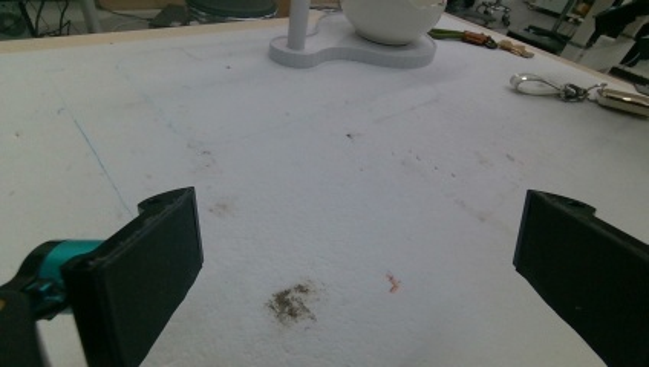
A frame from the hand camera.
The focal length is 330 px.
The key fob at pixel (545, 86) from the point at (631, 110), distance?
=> roughly 10.2 cm
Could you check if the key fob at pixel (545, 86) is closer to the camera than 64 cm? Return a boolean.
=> true
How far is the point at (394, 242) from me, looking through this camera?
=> roughly 20.1 cm
